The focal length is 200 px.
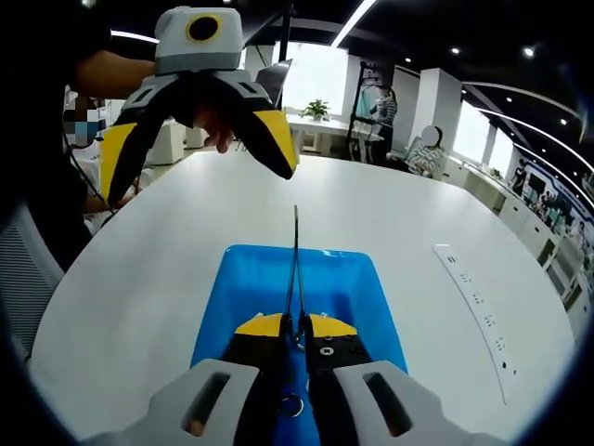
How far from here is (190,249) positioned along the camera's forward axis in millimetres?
217

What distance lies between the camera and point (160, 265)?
0.187m

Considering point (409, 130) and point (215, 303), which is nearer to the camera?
point (215, 303)

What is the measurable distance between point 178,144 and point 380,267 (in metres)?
3.607

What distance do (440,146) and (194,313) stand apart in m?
2.404

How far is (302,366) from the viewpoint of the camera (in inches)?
4.83

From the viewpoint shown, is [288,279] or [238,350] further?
[288,279]

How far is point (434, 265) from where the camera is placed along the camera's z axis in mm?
237

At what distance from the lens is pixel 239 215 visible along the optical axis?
29.2 cm

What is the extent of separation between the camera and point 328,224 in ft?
0.967

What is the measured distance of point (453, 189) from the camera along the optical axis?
0.633m

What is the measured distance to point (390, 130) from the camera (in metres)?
1.953

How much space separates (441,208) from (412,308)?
379 millimetres

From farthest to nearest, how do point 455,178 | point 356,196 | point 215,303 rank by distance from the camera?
point 455,178, point 356,196, point 215,303

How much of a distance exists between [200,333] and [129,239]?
229mm

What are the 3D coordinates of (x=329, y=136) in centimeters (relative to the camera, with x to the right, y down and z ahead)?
(45.3, -127.5, 251.8)

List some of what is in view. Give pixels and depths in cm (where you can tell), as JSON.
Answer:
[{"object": "washer", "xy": [293, 406]}, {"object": "blue container", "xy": [241, 279], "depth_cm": 16.6}, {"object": "tweezers", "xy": [296, 270]}]

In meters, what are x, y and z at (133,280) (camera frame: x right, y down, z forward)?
(-0.187, 0.060, 0.160)
